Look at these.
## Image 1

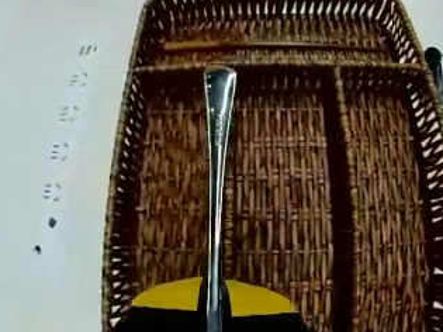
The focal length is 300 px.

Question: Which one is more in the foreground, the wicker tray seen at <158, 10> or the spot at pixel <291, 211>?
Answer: The spot at pixel <291, 211>.

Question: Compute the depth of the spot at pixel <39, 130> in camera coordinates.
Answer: Approximately 28.3 cm.

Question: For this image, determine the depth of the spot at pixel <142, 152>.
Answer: Approximately 24.7 cm.

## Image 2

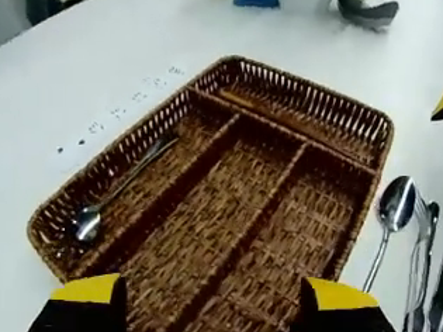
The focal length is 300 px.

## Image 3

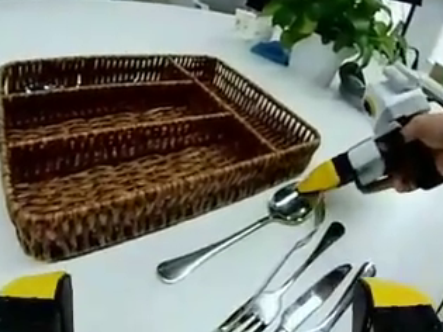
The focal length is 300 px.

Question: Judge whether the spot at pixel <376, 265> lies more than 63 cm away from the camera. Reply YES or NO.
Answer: NO.

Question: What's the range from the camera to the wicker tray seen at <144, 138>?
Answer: Approximately 28.6 cm.

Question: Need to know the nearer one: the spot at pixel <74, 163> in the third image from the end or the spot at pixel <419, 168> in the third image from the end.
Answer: The spot at pixel <419, 168> in the third image from the end.

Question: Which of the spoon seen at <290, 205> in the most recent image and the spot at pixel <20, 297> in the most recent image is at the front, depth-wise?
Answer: The spot at pixel <20, 297> in the most recent image.

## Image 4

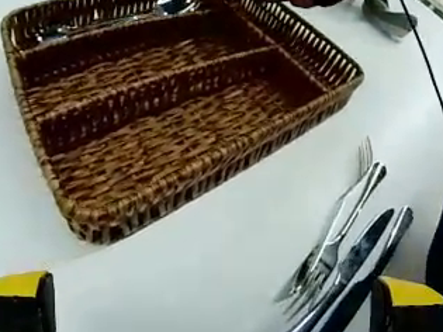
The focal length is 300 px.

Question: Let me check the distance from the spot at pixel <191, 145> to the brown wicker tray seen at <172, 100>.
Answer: Approximately 4.5 cm.

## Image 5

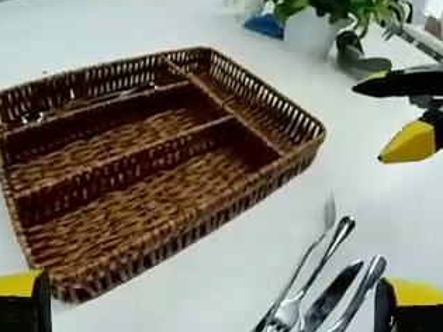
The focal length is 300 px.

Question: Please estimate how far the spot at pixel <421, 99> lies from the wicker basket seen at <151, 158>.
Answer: Approximately 28.9 cm.

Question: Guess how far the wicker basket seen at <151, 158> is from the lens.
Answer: Approximately 28.5 cm.

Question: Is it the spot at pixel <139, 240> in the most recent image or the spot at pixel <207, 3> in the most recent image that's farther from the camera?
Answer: The spot at pixel <207, 3> in the most recent image.

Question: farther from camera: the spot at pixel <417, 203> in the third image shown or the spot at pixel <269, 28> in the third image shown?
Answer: The spot at pixel <269, 28> in the third image shown.

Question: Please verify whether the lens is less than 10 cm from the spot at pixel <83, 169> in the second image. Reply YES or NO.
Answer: NO.

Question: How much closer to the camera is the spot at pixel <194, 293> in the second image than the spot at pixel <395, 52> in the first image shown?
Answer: 3.2 cm.

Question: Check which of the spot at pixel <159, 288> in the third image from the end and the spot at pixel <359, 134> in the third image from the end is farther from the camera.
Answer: The spot at pixel <359, 134> in the third image from the end.

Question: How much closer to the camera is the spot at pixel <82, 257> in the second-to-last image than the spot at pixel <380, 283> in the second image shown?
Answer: 6.6 cm.

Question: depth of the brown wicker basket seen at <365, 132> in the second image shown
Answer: Approximately 35.1 cm.

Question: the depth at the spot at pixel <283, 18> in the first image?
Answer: Approximately 27.1 cm.

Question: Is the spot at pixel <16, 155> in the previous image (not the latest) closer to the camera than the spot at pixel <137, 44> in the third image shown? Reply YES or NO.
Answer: YES.

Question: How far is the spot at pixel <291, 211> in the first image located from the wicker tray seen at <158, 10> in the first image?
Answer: Approximately 22.3 cm.

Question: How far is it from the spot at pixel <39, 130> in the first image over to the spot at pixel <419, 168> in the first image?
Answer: Approximately 38.0 cm.

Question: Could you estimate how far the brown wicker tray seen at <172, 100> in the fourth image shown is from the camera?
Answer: Approximately 25.5 cm.

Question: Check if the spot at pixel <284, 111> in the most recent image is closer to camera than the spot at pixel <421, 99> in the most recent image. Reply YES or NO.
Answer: NO.

